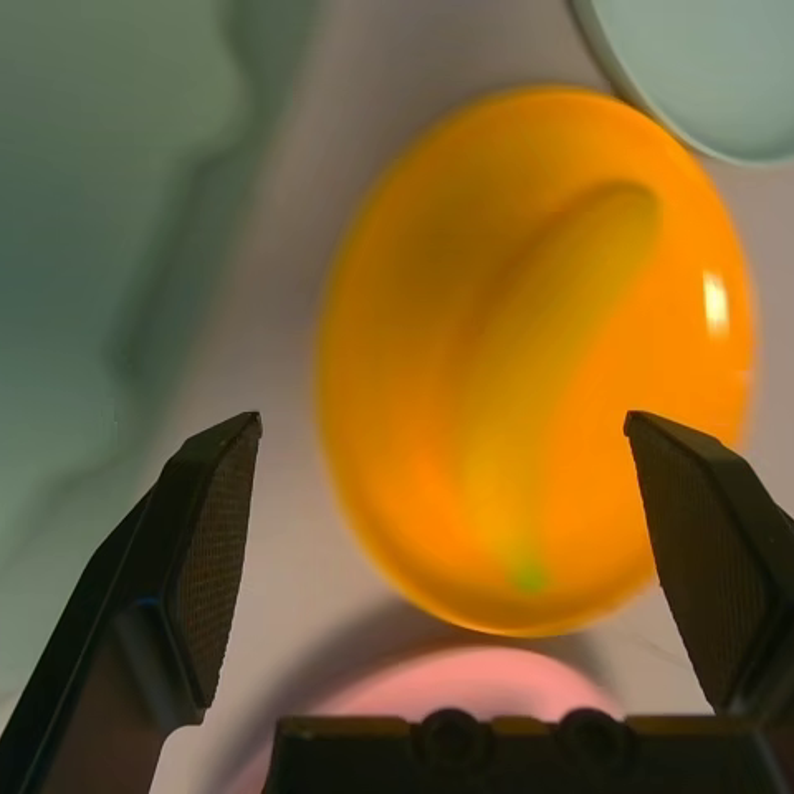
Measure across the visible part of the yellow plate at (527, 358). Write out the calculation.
Real size ≈ 19.7 cm
Opposite edges: (388, 574), (671, 137)
Size in pixels = √((671 - 388)² + (574 - 137)²) = 521 px
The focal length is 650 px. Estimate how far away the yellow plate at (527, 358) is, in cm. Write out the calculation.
Depth = focal length · real size / size in pixels = 650 · 19.7 / 521 = 24.6 cm
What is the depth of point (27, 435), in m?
0.182
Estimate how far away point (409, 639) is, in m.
0.246
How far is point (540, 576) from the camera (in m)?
0.255
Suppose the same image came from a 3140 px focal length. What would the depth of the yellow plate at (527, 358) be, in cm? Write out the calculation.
Depth = focal length · real size / size in pixels = 3140 · 19.7 / 521 = 118.7 cm
